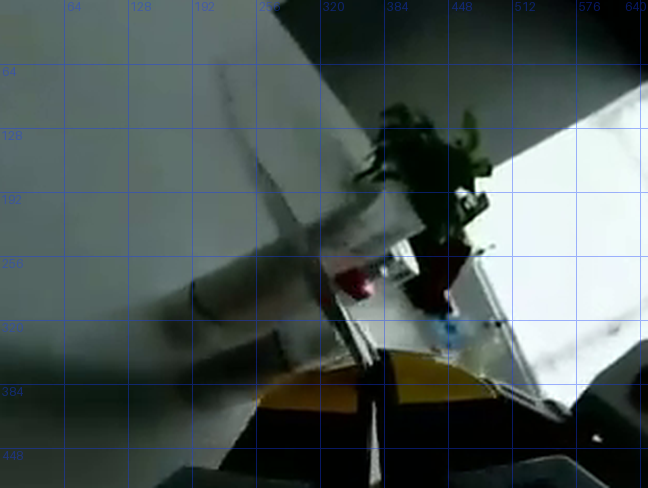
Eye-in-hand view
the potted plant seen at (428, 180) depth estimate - 102.1 centimeters
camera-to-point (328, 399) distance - 9.5 centimeters
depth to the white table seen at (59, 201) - 24.9 centimeters
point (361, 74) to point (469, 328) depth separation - 187.5 centimeters
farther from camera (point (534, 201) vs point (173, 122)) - point (534, 201)
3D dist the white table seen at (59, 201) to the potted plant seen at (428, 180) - 88.8 centimeters
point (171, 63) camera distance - 46.7 centimeters
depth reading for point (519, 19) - 263.0 centimeters
